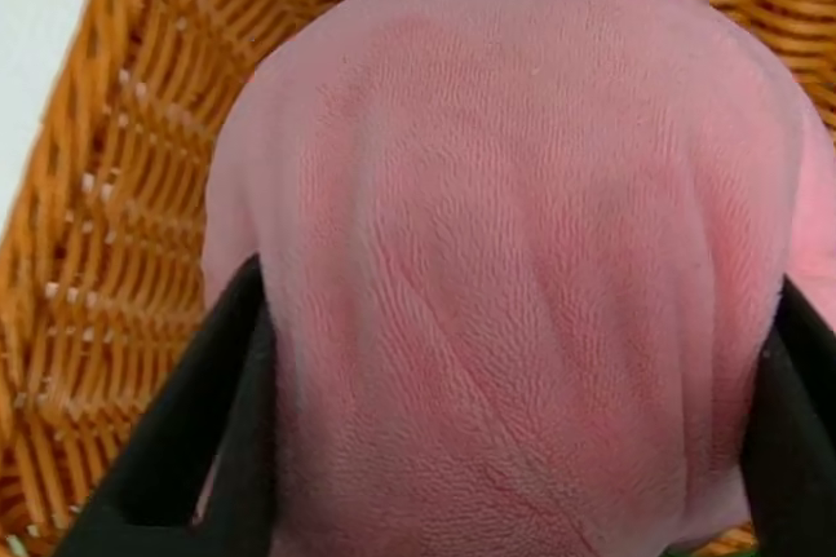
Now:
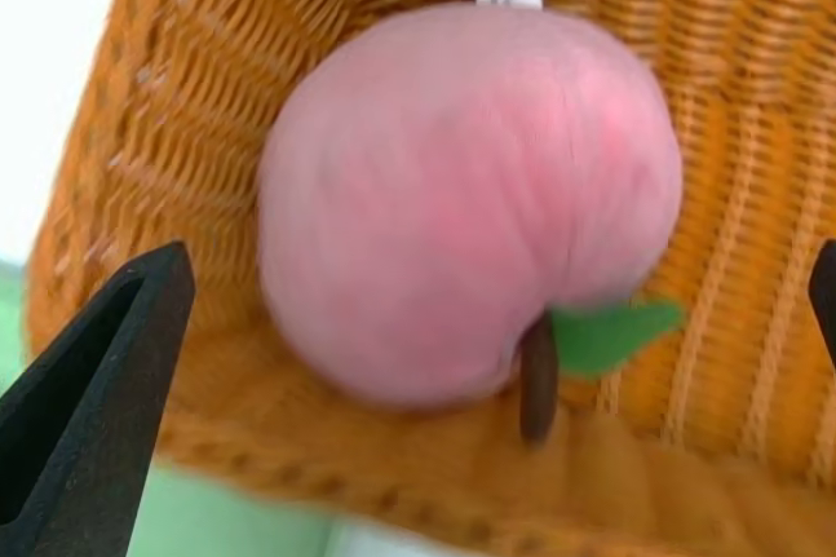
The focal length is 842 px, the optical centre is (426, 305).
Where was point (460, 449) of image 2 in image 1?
out of view
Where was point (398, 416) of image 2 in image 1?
out of view
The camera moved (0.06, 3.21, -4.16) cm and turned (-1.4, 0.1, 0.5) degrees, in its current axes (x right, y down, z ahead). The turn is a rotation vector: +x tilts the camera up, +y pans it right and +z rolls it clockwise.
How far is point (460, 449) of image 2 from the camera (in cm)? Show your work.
In image 1: out of view, so can't triangulate
Depth ≈ 23.2 cm
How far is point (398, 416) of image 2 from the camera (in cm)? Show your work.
In image 1: out of view, so can't triangulate
Depth ≈ 24.4 cm
